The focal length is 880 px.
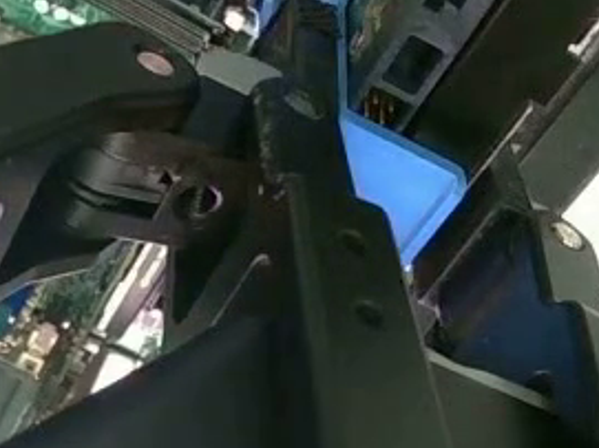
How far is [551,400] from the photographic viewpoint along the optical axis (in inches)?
3.89

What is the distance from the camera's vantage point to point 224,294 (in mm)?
107

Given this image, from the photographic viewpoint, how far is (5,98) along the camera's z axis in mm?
93

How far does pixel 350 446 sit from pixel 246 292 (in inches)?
1.29

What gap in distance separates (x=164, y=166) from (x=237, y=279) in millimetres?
19

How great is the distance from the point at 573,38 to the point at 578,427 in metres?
0.131

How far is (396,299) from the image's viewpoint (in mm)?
89

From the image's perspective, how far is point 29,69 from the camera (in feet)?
0.325

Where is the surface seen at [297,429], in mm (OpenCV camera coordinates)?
(0, 17, 74)

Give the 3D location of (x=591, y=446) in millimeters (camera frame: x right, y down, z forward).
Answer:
(28, 22, 87)

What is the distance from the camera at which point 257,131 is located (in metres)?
0.115

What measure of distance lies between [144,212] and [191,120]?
0.048 feet

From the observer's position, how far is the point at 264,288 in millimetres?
95

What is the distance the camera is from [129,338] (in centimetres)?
48.0

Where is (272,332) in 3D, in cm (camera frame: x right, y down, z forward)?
(-0.3, 1.0, 8.7)

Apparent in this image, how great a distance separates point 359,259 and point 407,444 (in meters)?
0.024

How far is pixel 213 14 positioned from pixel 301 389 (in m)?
0.304

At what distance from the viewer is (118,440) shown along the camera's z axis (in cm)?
7.1
